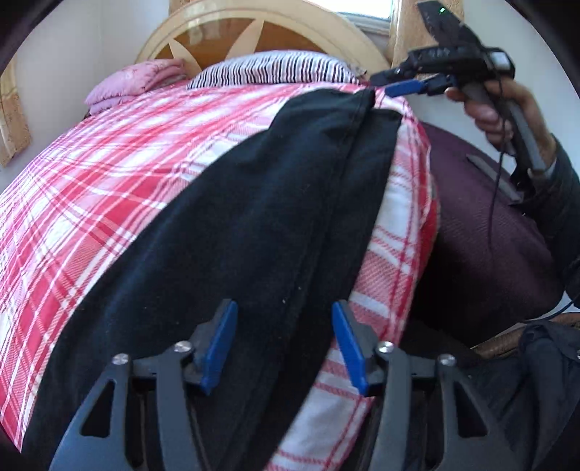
Tell me if point x=223, y=250 is beyond 300 millimeters from the camera.
Answer: No
Looking at this photo, what's the depth of point x=281, y=345? A rough figure will do.
Answer: 110 millimeters
Which one's further back, point x=169, y=208 or point x=158, y=79?
Answer: Point x=158, y=79
Point x=223, y=250 and point x=169, y=208: distance? A rough figure will do.
Answer: 69 millimeters
